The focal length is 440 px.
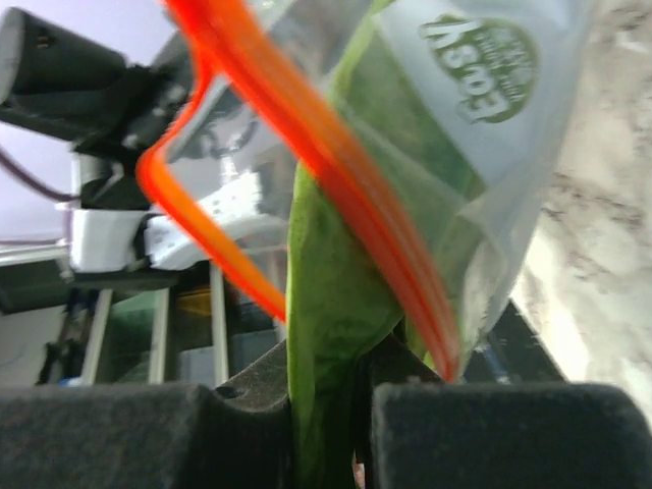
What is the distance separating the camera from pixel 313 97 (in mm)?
79

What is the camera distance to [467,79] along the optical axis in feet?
0.29

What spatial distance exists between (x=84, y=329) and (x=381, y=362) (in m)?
2.89

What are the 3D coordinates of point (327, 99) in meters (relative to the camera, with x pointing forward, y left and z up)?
(0.080, 0.000, 0.026)

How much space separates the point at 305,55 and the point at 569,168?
20.0cm

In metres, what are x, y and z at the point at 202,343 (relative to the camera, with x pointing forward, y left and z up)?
(2.490, 0.673, -0.546)

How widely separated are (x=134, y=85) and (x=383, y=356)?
10.93 inches

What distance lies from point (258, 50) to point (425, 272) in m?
0.05

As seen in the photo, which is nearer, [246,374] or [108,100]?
[246,374]

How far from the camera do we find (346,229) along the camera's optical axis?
0.08m

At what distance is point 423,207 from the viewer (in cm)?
8.7

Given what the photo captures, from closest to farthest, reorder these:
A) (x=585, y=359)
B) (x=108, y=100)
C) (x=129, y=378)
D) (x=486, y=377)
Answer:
(x=585, y=359) → (x=108, y=100) → (x=486, y=377) → (x=129, y=378)

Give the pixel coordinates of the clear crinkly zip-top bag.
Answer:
(463, 93)

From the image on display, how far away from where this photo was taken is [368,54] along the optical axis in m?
0.08

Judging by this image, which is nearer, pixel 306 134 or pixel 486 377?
pixel 306 134

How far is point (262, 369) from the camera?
85 mm

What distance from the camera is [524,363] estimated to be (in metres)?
0.30

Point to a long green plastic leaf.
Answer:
[329,295]

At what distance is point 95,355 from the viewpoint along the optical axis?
7.774 feet
